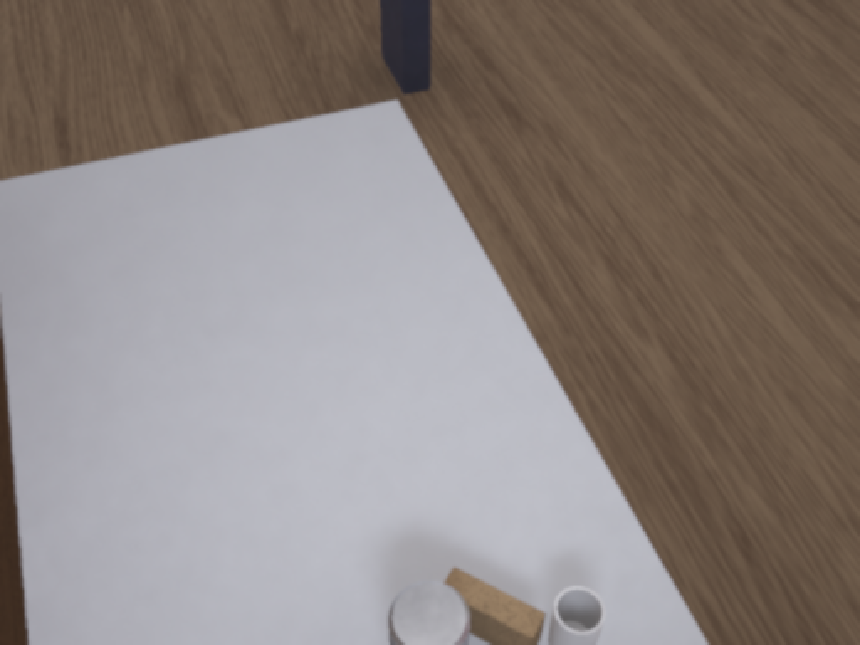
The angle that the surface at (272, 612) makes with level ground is 0°.
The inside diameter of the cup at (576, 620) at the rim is 1.7 in.
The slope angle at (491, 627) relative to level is 89°.
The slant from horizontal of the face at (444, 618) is 0°.
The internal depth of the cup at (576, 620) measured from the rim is 2.7 in.
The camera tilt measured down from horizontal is 48°.
